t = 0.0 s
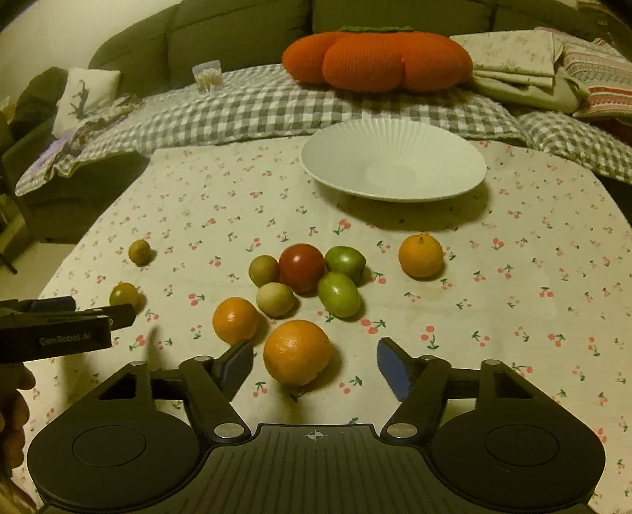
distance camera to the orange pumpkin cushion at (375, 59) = 35.3 cm
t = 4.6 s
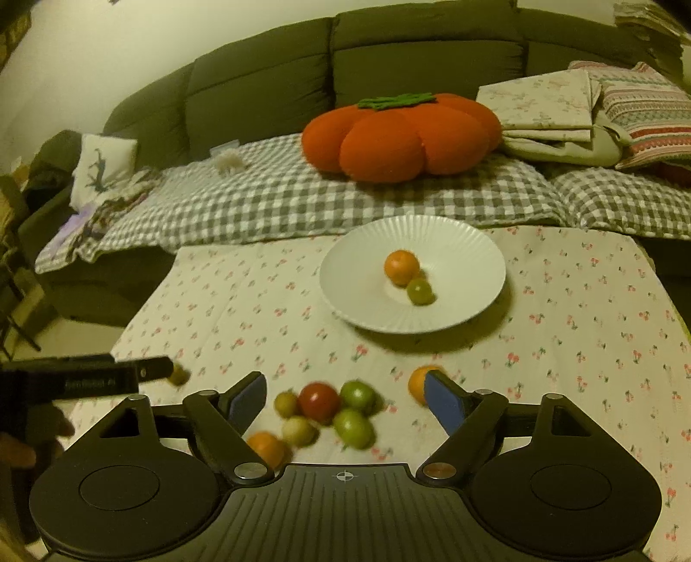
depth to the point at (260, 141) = 88.9 cm
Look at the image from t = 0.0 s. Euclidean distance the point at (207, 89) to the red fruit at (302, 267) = 63.2 cm
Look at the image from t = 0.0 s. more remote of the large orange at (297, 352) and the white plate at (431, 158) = the white plate
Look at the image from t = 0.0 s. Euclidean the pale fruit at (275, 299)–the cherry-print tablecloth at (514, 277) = 20.1 cm
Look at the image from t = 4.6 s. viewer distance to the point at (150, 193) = 87.0 cm
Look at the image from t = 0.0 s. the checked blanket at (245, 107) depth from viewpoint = 45.0 cm
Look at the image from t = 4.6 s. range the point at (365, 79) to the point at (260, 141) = 37.5 cm
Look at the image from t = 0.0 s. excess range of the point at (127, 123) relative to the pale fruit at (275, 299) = 39.7 cm
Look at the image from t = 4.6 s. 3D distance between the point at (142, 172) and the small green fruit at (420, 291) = 109.3 cm
